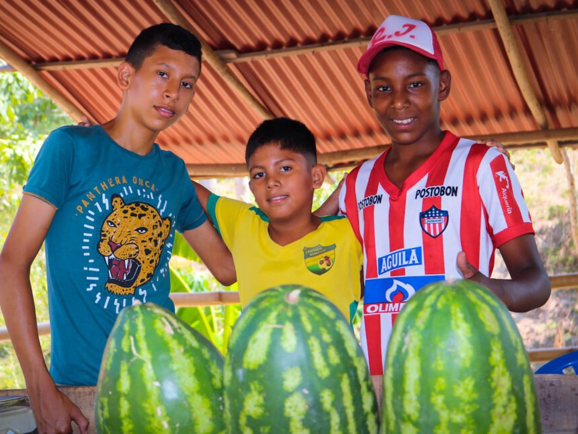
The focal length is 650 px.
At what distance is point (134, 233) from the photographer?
2.12 meters

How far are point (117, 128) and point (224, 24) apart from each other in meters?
2.75

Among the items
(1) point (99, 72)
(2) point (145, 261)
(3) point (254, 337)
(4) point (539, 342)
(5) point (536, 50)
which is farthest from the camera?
(4) point (539, 342)

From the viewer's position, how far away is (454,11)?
4328mm

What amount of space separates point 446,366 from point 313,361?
155 millimetres

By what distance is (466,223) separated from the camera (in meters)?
2.19

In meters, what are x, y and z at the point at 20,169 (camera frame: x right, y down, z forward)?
(-4.57, -0.81, 10.90)

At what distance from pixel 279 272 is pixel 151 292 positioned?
553 millimetres

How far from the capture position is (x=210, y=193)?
2846 mm

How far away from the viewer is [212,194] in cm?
281

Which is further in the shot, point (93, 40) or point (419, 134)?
point (93, 40)

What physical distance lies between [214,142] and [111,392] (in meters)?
5.29

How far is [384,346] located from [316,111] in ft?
11.6

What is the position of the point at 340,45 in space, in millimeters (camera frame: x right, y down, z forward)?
(377, -1256, 4772)

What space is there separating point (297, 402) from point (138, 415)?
23cm

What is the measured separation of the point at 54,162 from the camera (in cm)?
196

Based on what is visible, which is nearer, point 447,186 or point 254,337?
point 254,337

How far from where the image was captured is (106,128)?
232cm

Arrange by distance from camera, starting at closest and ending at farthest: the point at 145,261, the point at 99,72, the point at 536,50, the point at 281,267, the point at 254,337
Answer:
the point at 254,337 < the point at 145,261 < the point at 281,267 < the point at 536,50 < the point at 99,72

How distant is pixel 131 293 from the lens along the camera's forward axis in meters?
2.09

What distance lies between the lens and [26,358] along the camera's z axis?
160 cm

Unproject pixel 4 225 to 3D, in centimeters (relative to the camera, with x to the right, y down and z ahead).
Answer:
(-629, 18, 1413)
